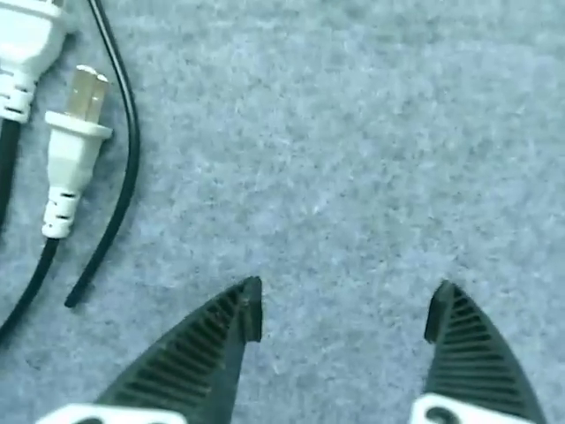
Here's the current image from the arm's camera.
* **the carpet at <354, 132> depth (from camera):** 14.1 centimetres.
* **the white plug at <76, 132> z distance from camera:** 11.9 centimetres.
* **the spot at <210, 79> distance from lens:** 13.9 centimetres.
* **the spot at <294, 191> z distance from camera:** 14.0 centimetres.
